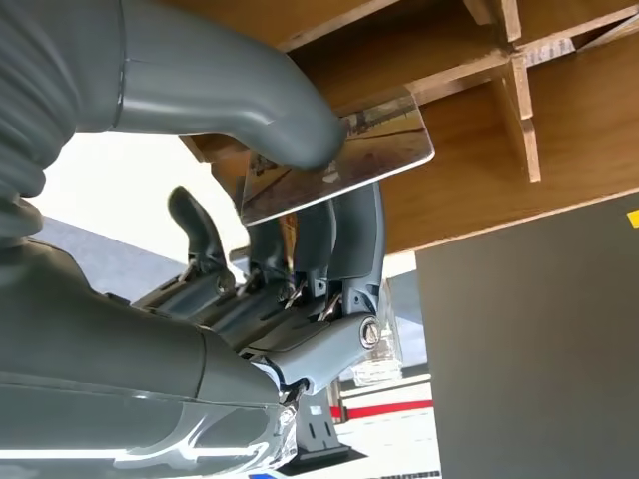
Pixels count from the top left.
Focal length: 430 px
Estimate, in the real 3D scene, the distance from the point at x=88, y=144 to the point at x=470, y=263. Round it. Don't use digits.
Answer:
eleven inches
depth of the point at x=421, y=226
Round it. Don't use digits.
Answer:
seven inches
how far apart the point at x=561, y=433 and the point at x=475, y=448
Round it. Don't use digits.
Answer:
two inches
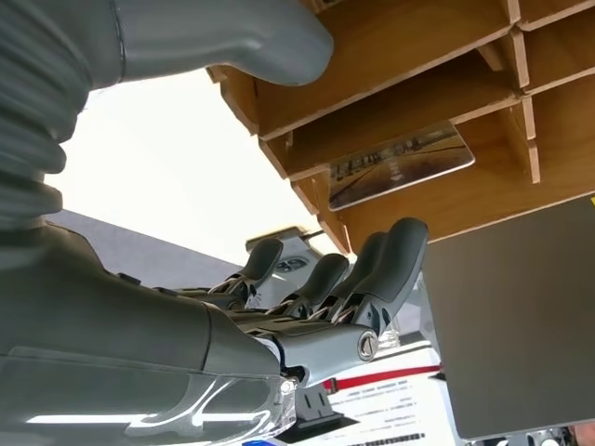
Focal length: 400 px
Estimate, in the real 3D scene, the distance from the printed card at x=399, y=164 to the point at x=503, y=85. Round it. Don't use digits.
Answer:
two inches
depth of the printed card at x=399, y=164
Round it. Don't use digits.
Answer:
six inches
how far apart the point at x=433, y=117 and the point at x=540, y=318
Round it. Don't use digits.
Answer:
eight inches
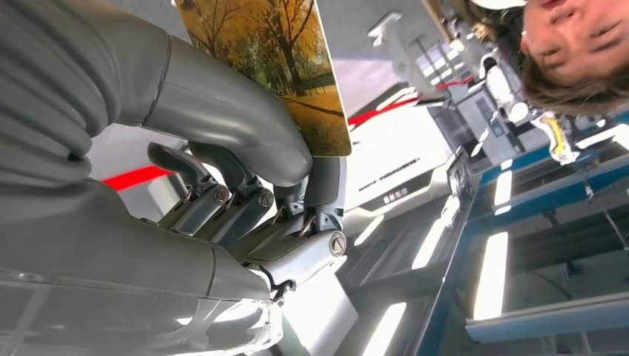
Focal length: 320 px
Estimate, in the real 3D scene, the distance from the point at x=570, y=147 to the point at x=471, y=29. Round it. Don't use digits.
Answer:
thirty-three inches
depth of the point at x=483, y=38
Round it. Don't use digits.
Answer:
seventy-two inches
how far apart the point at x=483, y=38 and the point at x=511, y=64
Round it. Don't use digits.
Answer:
ten inches
